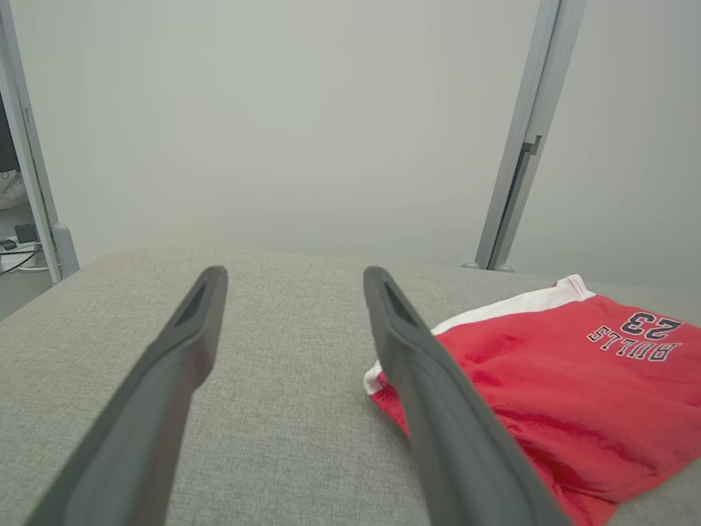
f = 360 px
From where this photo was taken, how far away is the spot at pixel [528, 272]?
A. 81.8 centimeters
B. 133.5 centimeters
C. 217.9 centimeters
A. 81.8 centimeters
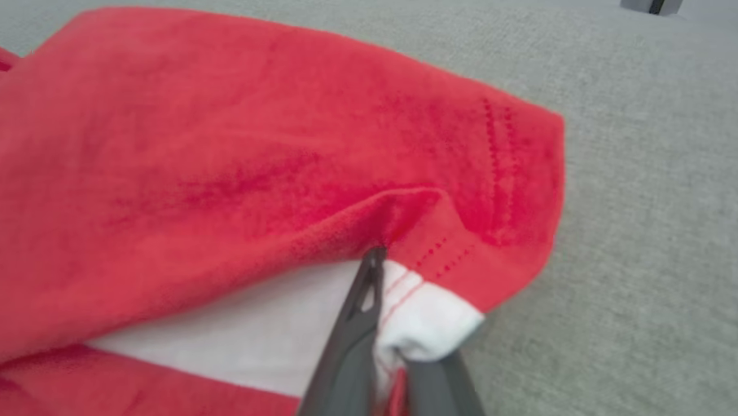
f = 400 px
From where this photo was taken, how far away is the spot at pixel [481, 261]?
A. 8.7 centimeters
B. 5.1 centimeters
A. 8.7 centimeters
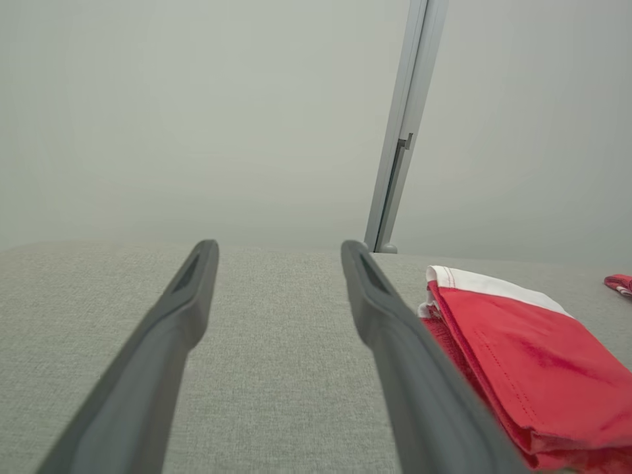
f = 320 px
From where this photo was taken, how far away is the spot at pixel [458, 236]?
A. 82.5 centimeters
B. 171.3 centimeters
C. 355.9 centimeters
A. 82.5 centimeters
